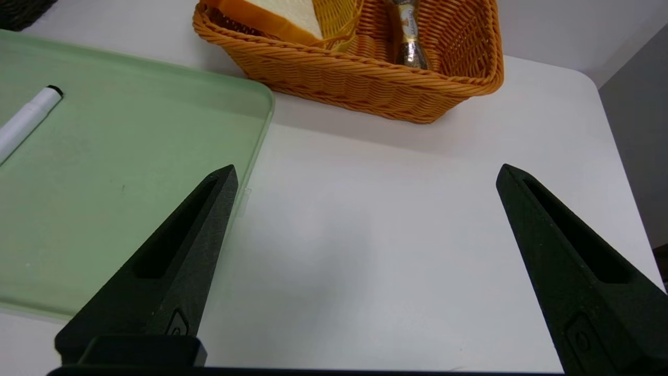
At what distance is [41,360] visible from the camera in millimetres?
232

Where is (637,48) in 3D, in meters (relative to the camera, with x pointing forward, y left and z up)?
(0.455, -0.408, 0.192)

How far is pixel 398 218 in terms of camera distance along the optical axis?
1.054ft

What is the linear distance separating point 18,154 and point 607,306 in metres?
0.427

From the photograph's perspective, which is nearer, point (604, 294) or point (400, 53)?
point (604, 294)

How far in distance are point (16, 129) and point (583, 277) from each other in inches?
16.78

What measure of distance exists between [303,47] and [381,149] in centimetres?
12.9

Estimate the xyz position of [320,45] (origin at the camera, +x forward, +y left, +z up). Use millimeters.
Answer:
(307, 15, 132)

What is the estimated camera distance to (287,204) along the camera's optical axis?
1.035 ft

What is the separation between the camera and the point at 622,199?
0.366 meters

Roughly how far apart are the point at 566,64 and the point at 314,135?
15.11 inches

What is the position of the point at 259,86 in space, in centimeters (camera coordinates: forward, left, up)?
(37.3, 8.5, 11.4)

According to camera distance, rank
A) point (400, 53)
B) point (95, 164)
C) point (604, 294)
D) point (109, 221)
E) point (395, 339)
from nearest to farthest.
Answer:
point (604, 294) → point (395, 339) → point (109, 221) → point (95, 164) → point (400, 53)

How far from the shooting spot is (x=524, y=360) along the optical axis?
10.56 inches

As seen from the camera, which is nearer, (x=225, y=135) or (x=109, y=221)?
(x=109, y=221)

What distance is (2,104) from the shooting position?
335 millimetres

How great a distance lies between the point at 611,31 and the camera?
0.428 metres

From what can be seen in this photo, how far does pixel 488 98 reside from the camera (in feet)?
1.389

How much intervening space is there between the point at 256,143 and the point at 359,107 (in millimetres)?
121

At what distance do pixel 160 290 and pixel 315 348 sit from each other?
21.3 cm

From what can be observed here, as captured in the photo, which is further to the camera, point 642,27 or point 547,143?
point 642,27

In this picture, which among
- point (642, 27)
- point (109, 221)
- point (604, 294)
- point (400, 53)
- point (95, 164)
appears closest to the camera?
point (604, 294)

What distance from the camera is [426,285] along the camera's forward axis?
11.45 inches
